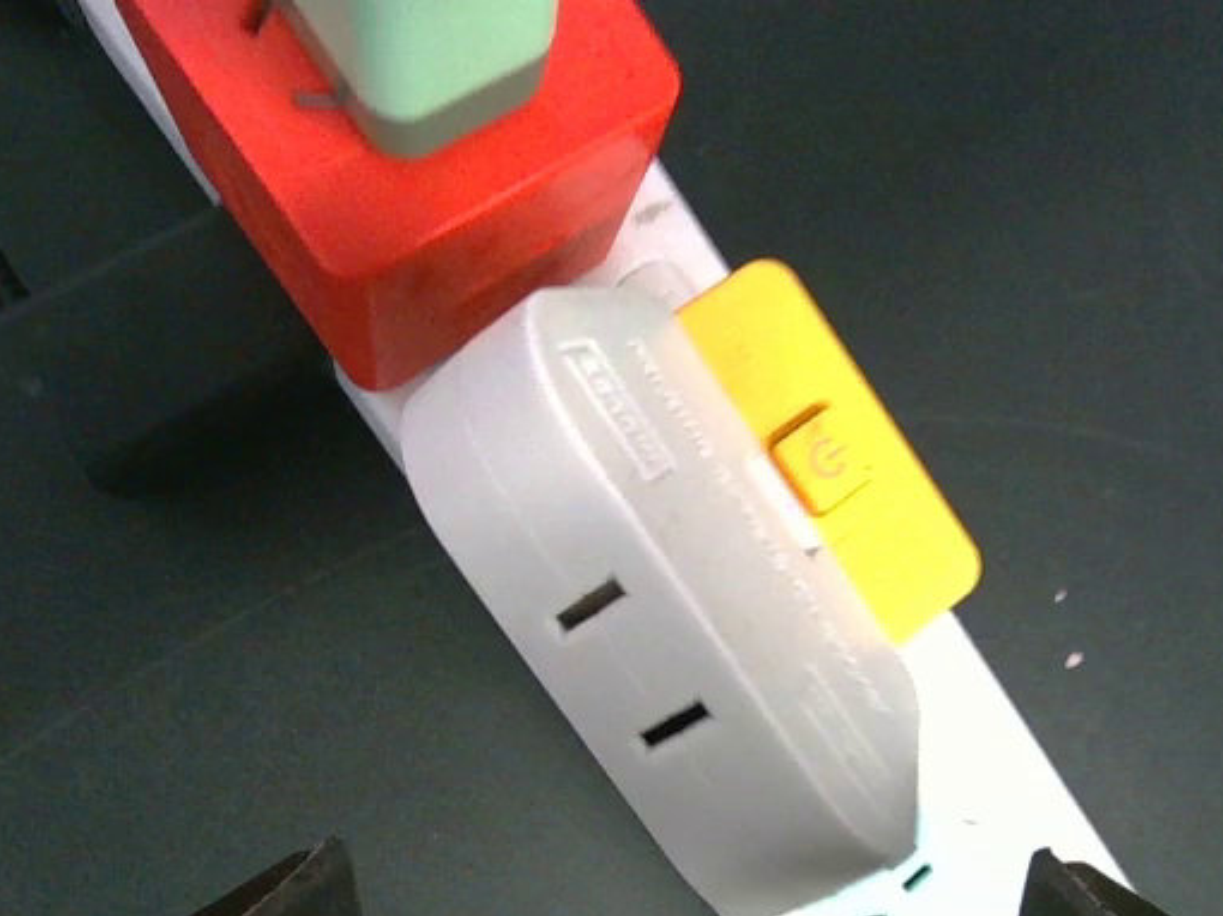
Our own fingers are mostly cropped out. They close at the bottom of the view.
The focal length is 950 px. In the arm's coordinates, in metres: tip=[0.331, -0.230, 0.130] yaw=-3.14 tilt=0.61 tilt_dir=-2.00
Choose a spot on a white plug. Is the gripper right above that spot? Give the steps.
White plug: pixel (684, 648)
Going straight down, the gripper lands at: (691, 908)
Error right in the picture ≈ -0.006 m
Error up in the picture ≈ 0.026 m
Picture right, in the arm's axes = (cos(yaw), sin(yaw)) = (cos(-3.14), sin(-3.14)) = (-1.000, -0.002)
Picture up, in the arm's axes = (-sin(yaw), cos(yaw)) = (0.002, -1.000)
Move = error right × picture right + error up × picture up = -0.006 × (-1.000, -0.002) + 0.026 × (0.002, -1.000) = (0.006, -0.026) m
Target = tip + move = (0.331, -0.230) + (0.006, -0.026) = (0.337, -0.256) m
Length of the move = √(0.006² + (-0.026)²) = 0.027 m
Lined up (within 0.02 m)? 0.027 ≥ 0.02, so no
